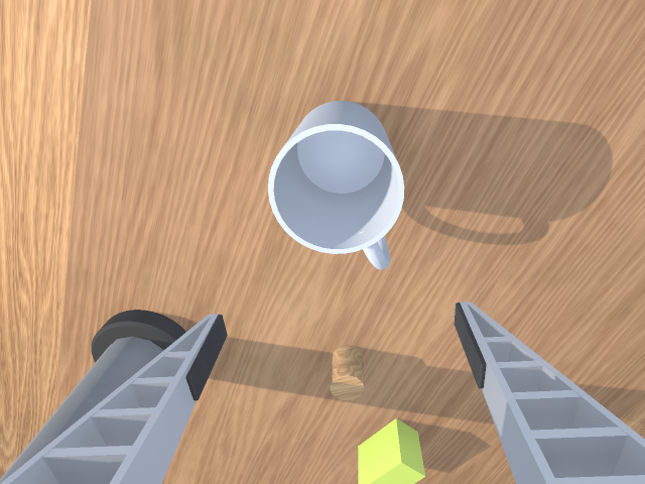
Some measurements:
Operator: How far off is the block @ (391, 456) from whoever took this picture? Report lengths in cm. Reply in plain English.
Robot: The block @ (391, 456) is at a depth of 38.5 centimetres.
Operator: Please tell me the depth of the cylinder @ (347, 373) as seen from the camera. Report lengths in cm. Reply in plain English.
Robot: In camera coordinates, the cylinder @ (347, 373) has a depth of 33.9 centimetres.
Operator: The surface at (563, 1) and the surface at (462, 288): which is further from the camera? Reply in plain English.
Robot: Seen from the camera, of the surface at (563, 1) and the surface at (462, 288) the further one is the surface at (462, 288).
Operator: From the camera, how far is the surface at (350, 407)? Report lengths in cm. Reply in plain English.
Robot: Seen from the camera, the surface at (350, 407) lies at a depth of 41.1 centimetres.
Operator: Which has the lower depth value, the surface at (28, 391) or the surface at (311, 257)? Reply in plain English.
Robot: From the camera's viewpoint, the closer of the surface at (28, 391) and the surface at (311, 257) is the surface at (311, 257).
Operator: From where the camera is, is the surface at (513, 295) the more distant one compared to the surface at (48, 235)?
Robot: no
